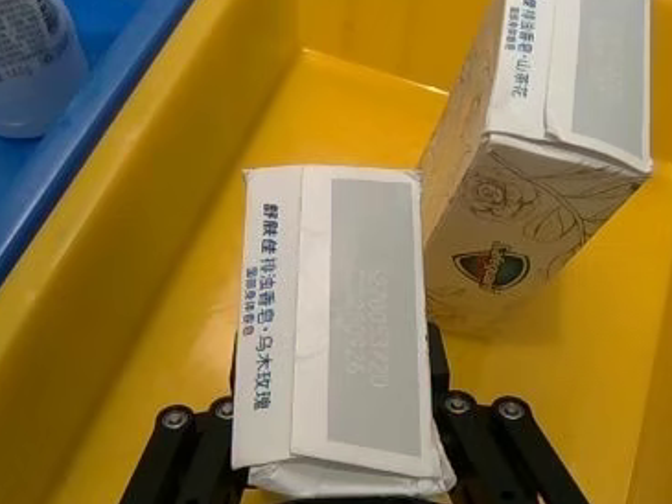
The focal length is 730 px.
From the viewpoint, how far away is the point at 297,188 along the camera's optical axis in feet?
0.47

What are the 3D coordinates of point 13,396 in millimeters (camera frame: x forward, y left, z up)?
(165, 75, -34)

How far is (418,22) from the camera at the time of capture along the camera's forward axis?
25.5 cm

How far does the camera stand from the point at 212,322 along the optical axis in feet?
0.76

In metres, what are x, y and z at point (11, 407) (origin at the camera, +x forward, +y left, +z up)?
(0.166, 0.077, -0.037)

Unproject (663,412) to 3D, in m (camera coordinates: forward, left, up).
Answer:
(0.213, -0.095, -0.047)

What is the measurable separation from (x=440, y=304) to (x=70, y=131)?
11.4 centimetres

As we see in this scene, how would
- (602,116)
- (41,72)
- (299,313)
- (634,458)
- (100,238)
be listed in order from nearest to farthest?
(299,313)
(602,116)
(100,238)
(634,458)
(41,72)

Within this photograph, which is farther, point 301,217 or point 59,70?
point 59,70

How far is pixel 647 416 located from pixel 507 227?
95 mm

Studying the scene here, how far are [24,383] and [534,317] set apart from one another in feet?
0.51

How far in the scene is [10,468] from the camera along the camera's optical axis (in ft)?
0.57

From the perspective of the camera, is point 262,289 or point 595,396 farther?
point 595,396

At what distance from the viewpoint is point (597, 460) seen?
0.705ft

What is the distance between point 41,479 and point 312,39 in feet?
0.60

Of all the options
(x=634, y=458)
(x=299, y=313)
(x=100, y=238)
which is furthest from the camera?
(x=634, y=458)

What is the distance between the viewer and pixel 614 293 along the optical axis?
9.61 inches

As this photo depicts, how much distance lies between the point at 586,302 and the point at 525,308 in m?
0.02

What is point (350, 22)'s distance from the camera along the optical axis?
26.7cm

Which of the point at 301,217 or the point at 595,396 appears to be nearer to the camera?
the point at 301,217

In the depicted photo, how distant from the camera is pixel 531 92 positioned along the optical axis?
154 mm

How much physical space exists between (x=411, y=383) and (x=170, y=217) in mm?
121

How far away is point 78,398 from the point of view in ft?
0.65
